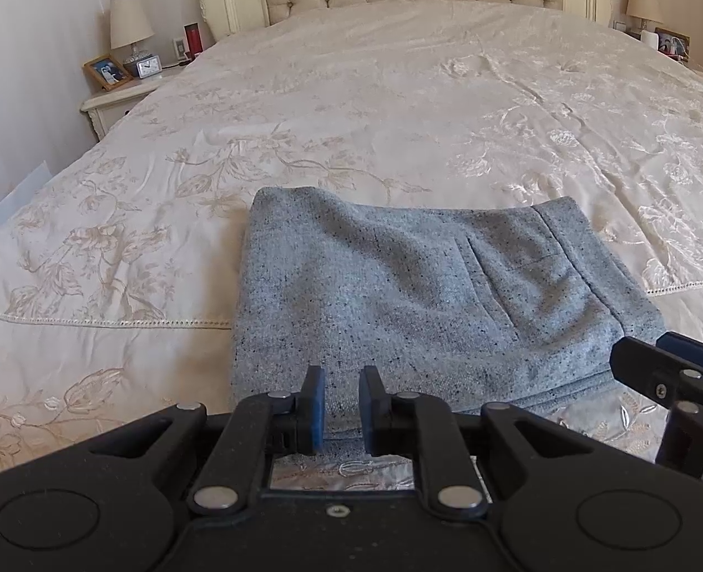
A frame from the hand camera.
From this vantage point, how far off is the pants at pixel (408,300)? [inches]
About 10.9 inches.
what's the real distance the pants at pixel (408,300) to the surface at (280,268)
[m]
About 0.099 metres.
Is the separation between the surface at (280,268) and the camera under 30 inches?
Yes.
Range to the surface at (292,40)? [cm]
About 120.2 centimetres.
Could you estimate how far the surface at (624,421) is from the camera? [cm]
About 21.3 centimetres.
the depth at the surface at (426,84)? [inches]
About 29.0 inches.
